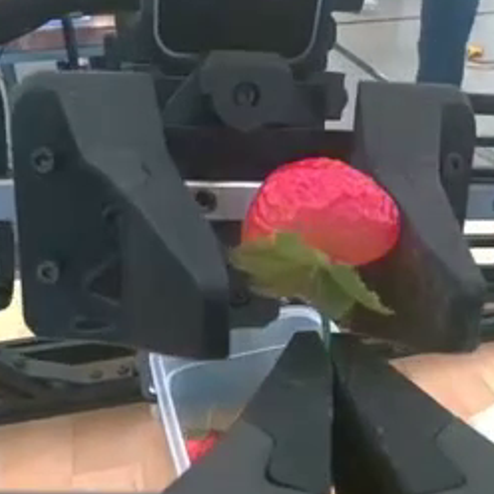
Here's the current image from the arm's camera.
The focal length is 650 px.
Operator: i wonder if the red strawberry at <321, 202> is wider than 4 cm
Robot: No
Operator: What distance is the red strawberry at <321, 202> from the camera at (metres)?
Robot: I'd say 0.110 m.
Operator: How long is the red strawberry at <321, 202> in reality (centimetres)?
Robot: Around 2.6 cm, longest side.
